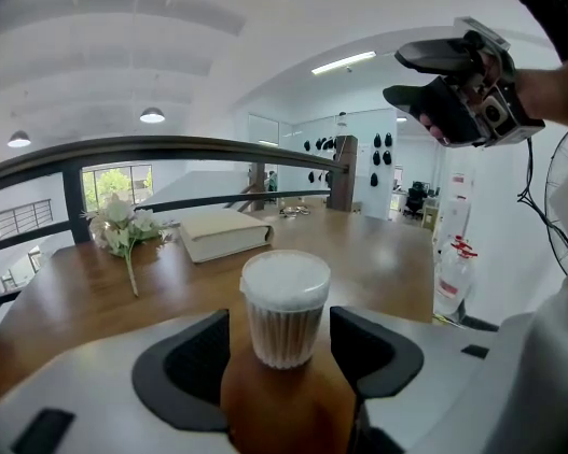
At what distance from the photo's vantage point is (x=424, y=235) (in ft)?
1.383

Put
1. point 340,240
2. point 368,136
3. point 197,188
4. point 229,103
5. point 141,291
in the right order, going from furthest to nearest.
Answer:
point 368,136, point 229,103, point 197,188, point 340,240, point 141,291

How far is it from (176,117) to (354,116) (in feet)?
16.818

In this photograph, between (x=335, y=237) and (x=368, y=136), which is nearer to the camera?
(x=335, y=237)

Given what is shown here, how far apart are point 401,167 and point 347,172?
556.3 cm

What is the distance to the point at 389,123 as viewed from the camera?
2352 millimetres

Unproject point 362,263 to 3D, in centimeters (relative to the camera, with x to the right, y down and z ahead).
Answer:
(13.8, 6.3, 26.6)

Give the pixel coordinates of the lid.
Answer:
[286,277]

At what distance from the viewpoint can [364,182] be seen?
294.1 centimetres

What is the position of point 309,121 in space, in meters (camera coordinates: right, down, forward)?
(0.618, -2.518, 3.458)

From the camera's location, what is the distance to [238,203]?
2200 mm

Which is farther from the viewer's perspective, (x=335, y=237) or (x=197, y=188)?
(x=197, y=188)

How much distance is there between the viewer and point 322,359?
0.351 feet

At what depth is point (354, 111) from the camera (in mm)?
2707

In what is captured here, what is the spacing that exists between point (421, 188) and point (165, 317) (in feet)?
20.009

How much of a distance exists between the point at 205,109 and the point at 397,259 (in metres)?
4.459

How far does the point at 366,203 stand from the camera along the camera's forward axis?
3.008 metres

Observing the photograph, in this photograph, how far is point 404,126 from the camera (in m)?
3.935
